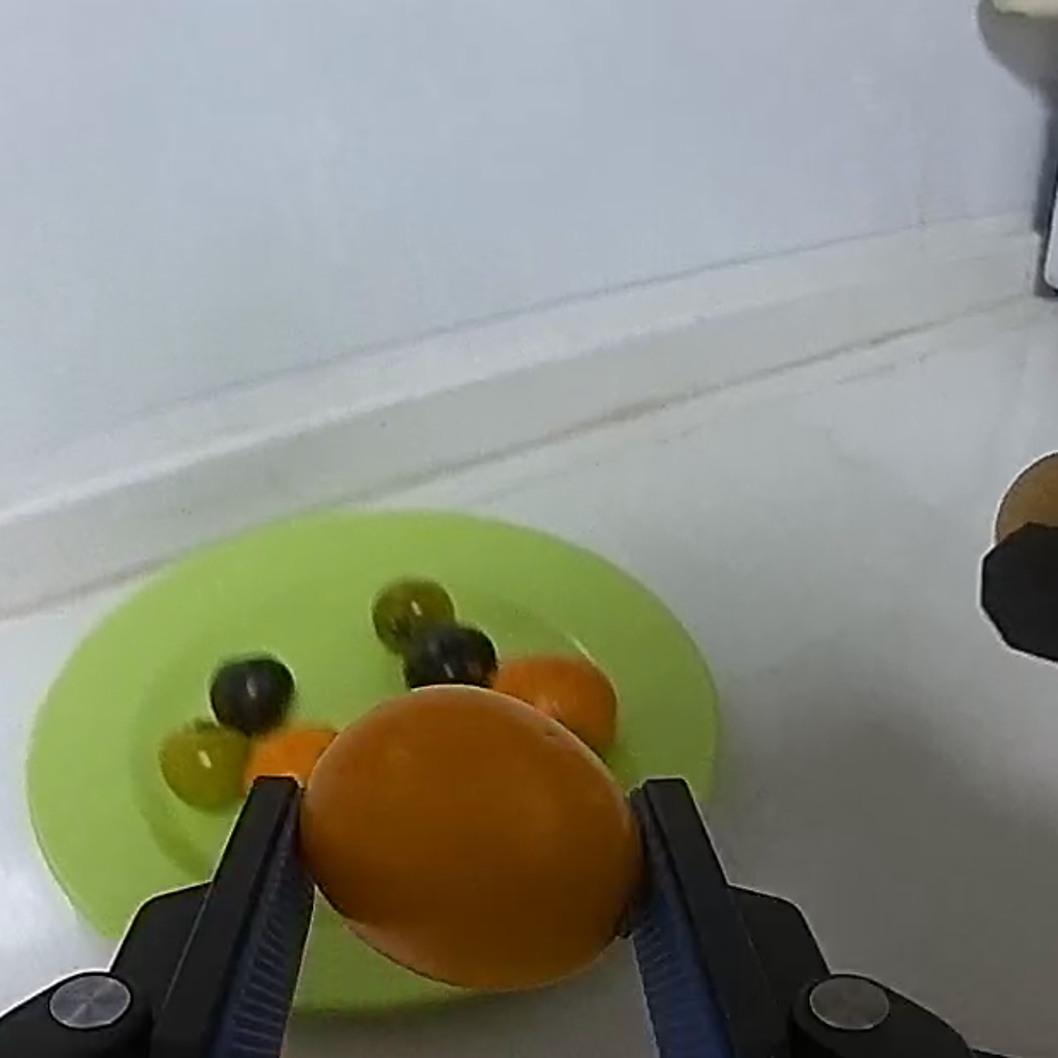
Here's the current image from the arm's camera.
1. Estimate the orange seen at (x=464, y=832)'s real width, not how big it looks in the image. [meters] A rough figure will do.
0.03 meters
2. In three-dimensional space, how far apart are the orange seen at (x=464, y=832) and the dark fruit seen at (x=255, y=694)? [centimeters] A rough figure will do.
24 centimeters
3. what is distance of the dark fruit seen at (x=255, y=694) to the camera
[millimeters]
327 millimeters
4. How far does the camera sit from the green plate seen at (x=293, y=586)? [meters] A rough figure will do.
0.39 meters
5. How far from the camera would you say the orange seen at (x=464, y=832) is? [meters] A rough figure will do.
0.09 meters
